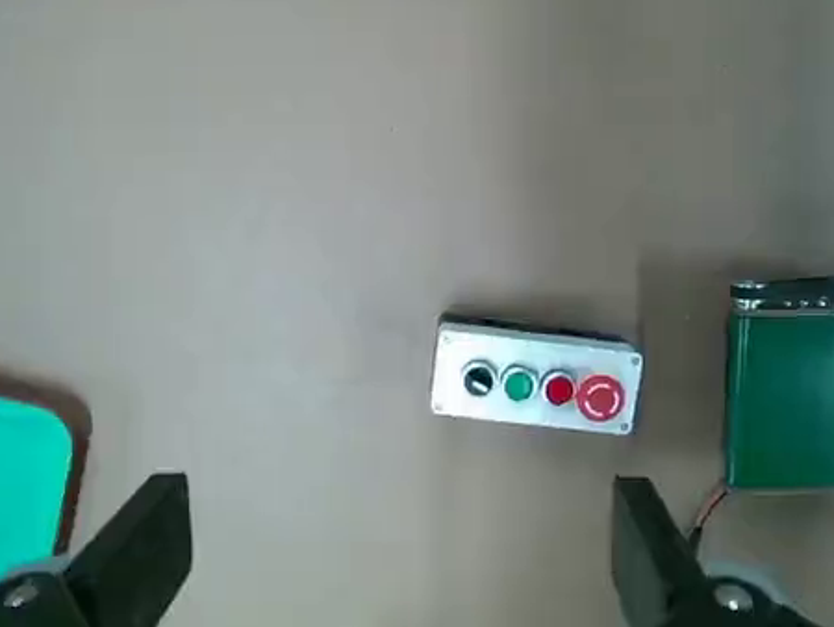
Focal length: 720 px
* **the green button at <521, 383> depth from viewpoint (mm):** 585
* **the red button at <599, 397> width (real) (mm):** 37
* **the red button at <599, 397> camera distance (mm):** 578
